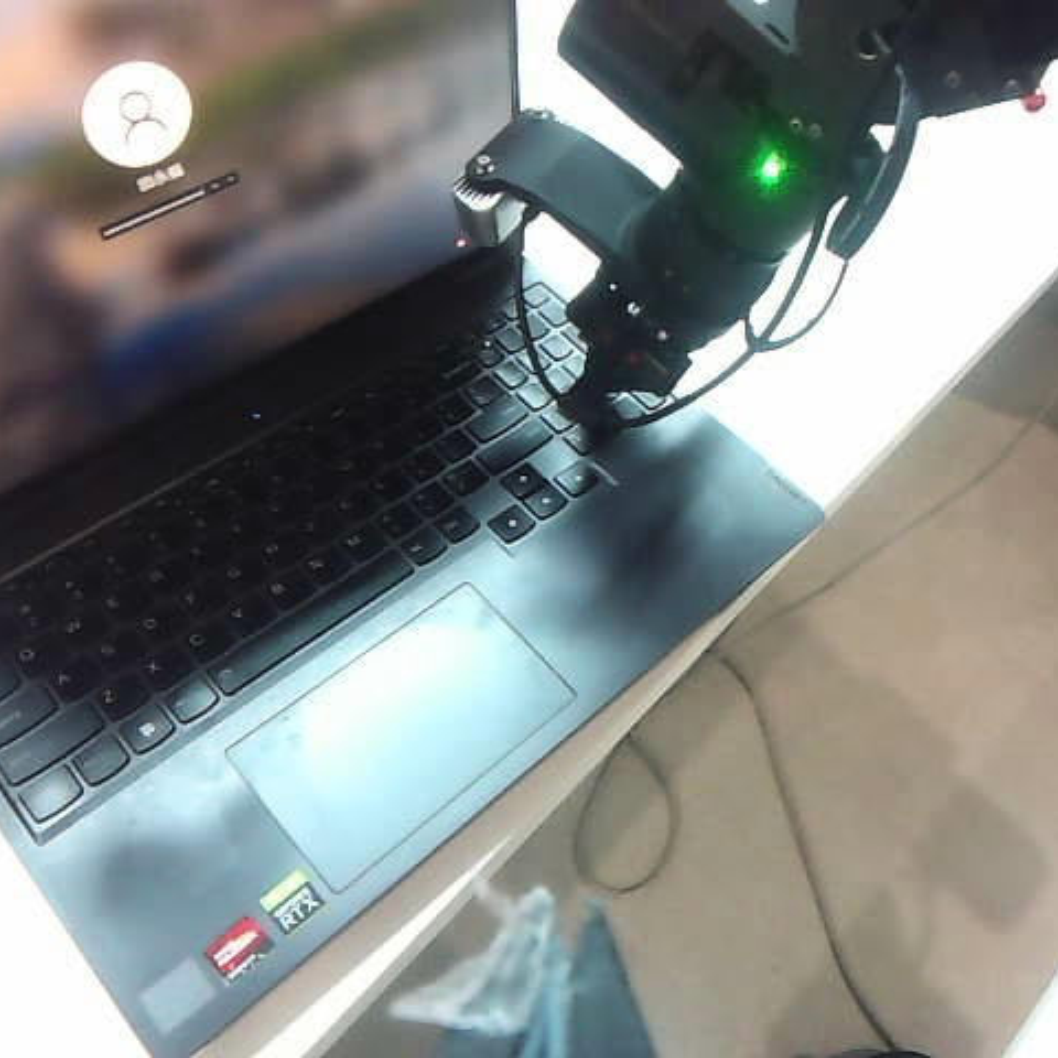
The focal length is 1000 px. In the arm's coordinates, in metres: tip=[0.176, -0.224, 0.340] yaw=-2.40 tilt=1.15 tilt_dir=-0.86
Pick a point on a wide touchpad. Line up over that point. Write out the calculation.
Wide touchpad: pixel (395, 730)
Where the gripper would land: below the image
Offset right in the image ≈ -0.076 m
Offset up in the image ≈ 0.154 m
Image right, in the arm's axes = (cos(yaw), sin(yaw)) = (cos(-2.40), sin(-2.40)) = (-0.737, -0.675)
Image up, in the arm's axes = (-sin(yaw), cos(yaw)) = (0.675, -0.737)
Move = offset right · image right + offset up · image up = -0.076 · (-0.737, -0.675) + 0.154 · (0.675, -0.737) = (0.160, -0.062) m
New position = tip + move = (0.176, -0.224) + (0.160, -0.062) = (0.336, -0.286) m
Length of the move = √(0.160² + (-0.062)²) = 0.172 m
Lined up to begin with (within 0.02 m)? 0.172 ≥ 0.02, so no
